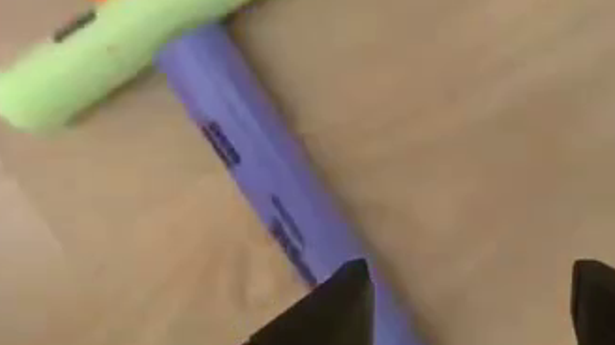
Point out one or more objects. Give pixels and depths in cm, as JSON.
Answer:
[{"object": "purple marker", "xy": [299, 224], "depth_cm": 14.6}]

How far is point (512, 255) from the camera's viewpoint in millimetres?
160

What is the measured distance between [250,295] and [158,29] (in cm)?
7.4

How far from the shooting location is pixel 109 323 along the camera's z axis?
0.592ft

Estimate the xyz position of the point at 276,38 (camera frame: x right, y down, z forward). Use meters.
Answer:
(-0.007, -0.034, 0.157)

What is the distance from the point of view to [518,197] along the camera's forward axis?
6.23 inches

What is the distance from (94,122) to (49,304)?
0.176ft

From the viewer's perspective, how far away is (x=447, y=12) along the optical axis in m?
0.150

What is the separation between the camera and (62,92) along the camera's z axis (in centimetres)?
15.4

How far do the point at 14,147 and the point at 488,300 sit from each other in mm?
133

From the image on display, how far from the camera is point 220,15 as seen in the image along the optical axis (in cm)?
15.0

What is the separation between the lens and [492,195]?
0.159 m

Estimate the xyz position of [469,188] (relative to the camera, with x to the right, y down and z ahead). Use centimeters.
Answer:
(4.4, 0.4, 16.0)

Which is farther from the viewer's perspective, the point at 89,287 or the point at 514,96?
the point at 89,287

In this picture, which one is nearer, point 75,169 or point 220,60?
point 220,60

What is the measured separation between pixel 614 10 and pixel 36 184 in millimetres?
158

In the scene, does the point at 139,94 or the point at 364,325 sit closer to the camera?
the point at 364,325

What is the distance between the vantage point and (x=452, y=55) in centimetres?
15.2
